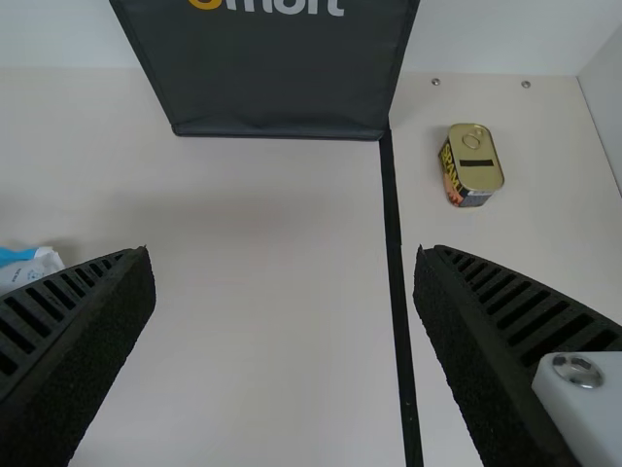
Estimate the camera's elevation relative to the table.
Approximately 429 mm.
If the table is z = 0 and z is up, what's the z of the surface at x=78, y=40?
Approximately 46 mm.
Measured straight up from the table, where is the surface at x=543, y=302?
Approximately 350 mm.
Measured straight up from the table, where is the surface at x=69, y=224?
Approximately 0 mm.
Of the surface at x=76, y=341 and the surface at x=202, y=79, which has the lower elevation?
The surface at x=202, y=79.
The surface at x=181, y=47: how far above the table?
Approximately 140 mm.
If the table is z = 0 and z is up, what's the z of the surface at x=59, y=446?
Approximately 348 mm.
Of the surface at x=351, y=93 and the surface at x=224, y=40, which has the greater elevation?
The surface at x=224, y=40.
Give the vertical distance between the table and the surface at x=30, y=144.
Approximately 0 mm.
